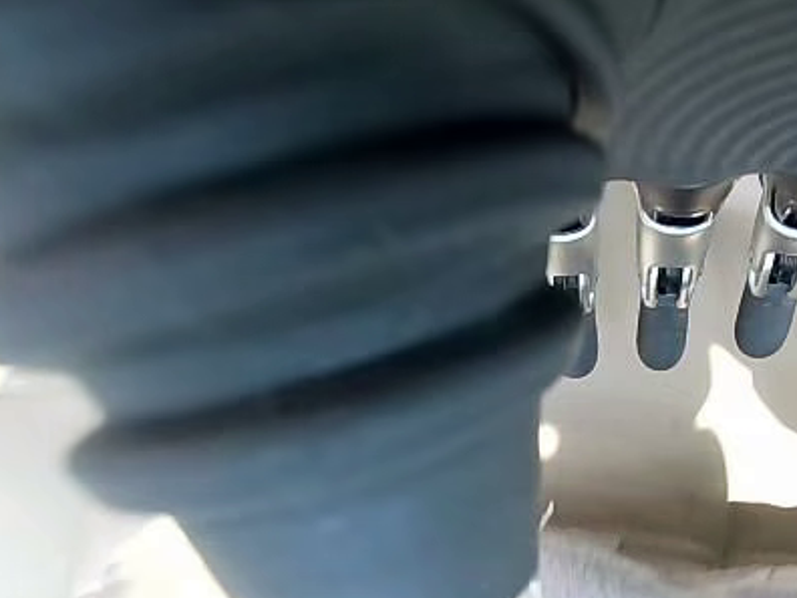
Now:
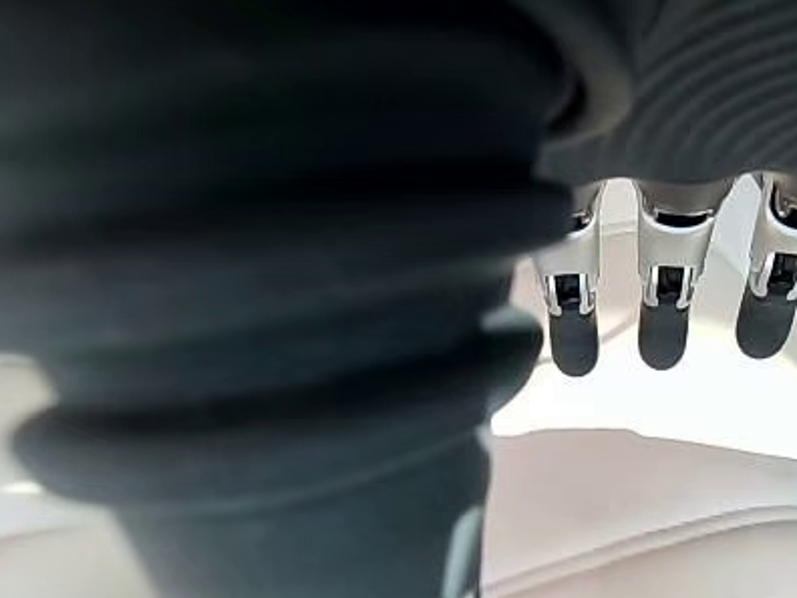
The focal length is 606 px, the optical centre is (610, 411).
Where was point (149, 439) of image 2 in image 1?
on the gripper
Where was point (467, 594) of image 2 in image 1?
on the gripper
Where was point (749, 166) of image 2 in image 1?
on the gripper
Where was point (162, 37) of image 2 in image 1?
on the gripper
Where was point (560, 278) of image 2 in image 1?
on the gripper
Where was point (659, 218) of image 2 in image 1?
on the gripper
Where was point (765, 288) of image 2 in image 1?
on the gripper
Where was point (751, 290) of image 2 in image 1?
on the gripper
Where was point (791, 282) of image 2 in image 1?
on the gripper
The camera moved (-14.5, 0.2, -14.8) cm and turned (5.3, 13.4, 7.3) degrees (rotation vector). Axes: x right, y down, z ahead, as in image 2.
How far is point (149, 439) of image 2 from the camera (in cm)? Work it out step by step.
Match in image 1: it moves with the camera, so can't triangulate
Depth by eye ≈ 4.7 cm
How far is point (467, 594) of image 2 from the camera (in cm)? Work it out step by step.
Match in image 1: it moves with the camera, so can't triangulate
Depth by eye ≈ 7.1 cm
